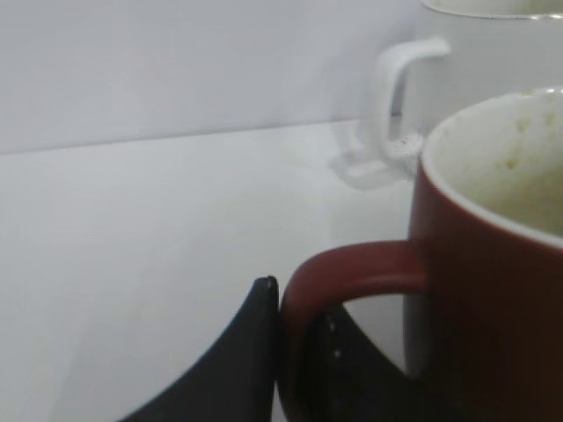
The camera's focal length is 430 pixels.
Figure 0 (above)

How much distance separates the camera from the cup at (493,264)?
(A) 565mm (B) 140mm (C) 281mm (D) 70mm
D
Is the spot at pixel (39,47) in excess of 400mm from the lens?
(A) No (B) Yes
A
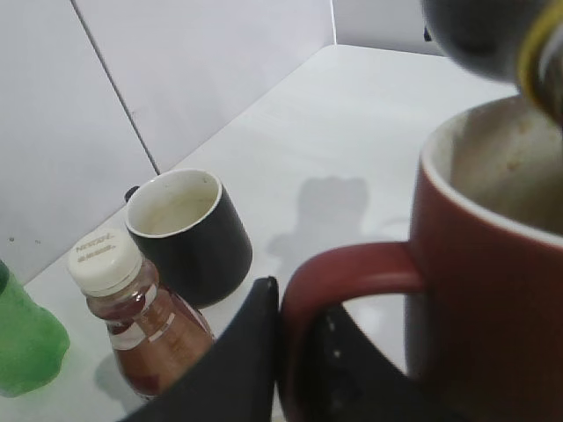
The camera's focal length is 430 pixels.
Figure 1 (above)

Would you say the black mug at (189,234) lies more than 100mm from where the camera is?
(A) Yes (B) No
A
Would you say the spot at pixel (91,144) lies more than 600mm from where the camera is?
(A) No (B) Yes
A
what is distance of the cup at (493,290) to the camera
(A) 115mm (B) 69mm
B
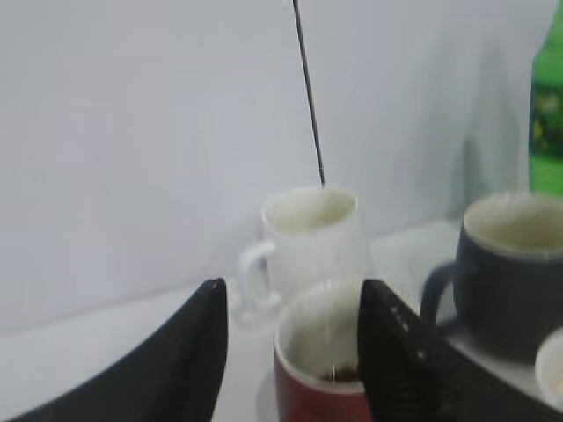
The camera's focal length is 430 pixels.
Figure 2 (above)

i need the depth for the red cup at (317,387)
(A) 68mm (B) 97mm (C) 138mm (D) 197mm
D
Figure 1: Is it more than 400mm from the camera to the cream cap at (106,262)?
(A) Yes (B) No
B
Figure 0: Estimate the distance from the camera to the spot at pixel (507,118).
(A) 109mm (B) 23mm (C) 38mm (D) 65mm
A
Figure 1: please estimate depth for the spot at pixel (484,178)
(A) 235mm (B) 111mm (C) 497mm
B
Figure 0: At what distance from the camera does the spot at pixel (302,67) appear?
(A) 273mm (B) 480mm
A
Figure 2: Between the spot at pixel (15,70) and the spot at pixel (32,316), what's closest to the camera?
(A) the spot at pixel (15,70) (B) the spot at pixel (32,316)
A
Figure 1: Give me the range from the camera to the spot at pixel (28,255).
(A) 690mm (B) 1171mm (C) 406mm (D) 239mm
C
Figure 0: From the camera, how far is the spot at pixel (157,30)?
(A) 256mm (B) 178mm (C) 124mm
A
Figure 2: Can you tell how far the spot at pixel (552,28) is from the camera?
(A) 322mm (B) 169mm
A
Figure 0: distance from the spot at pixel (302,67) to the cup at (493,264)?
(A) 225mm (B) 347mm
A
